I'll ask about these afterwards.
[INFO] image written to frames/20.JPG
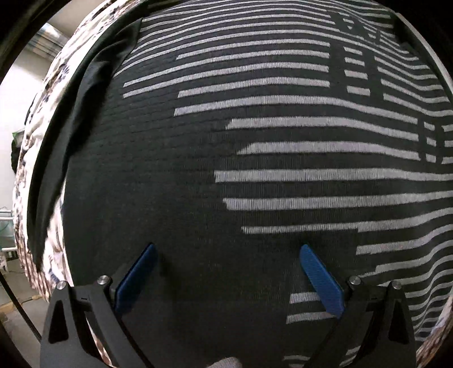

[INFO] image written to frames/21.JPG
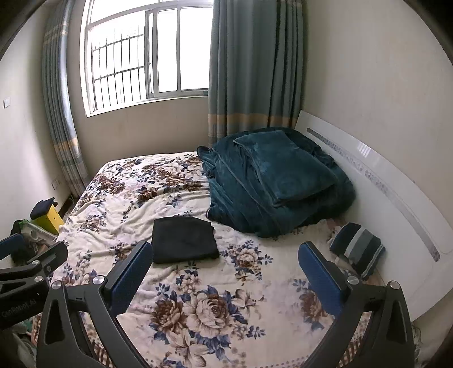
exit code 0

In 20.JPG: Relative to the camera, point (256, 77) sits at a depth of 12.4 cm.
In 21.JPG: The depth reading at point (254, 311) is 47.7 cm.
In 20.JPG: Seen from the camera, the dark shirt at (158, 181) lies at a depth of 13.4 cm.
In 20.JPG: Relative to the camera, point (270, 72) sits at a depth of 12.1 cm.
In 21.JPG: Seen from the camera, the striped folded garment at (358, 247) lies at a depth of 55.5 cm.
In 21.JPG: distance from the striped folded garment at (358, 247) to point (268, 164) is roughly 58.0 cm
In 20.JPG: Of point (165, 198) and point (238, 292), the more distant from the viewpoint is point (165, 198).
